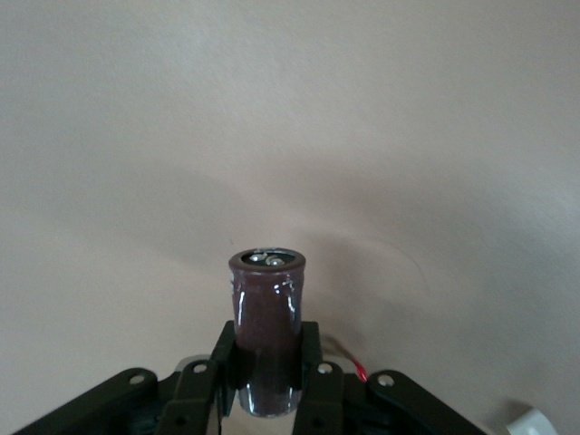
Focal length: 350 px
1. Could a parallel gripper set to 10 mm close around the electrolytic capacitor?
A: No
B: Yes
A
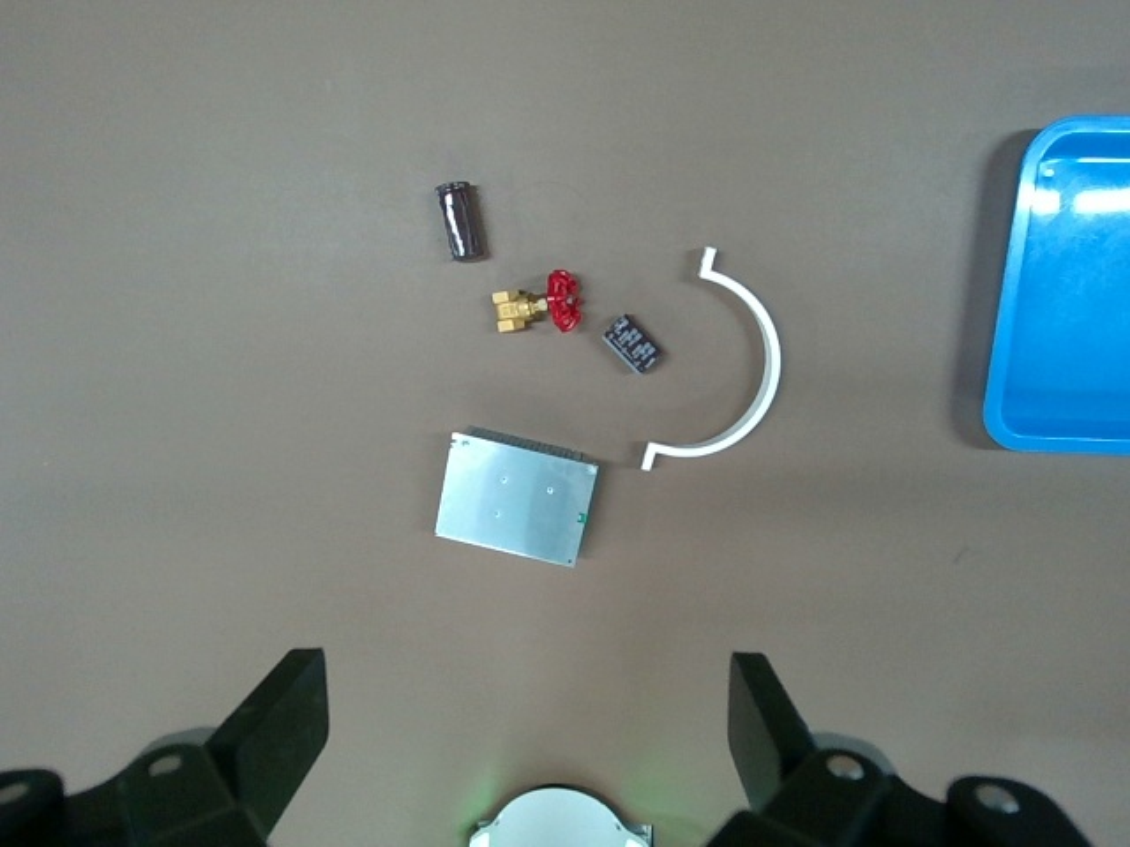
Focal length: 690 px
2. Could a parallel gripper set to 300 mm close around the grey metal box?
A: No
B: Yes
B
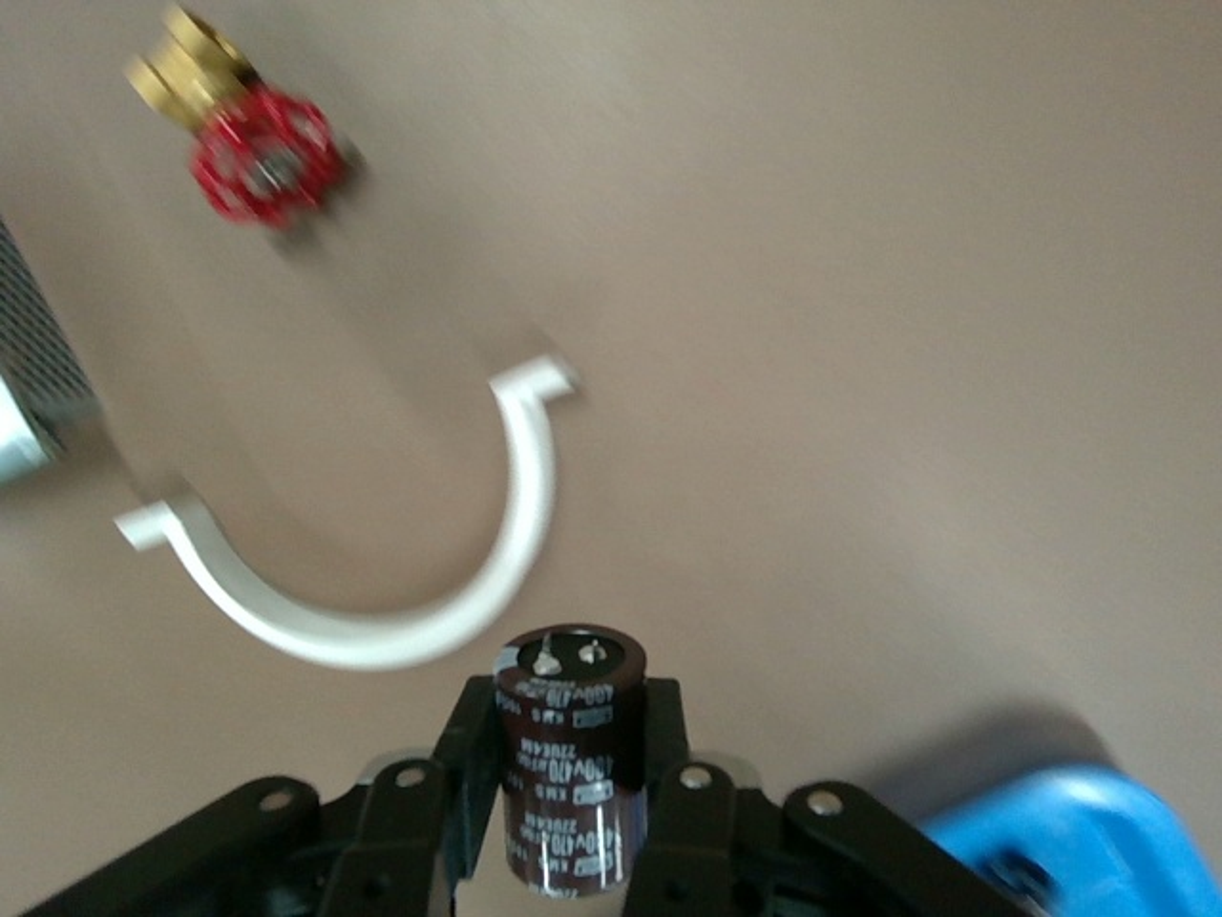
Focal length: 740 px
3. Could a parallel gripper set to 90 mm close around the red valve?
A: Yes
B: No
A
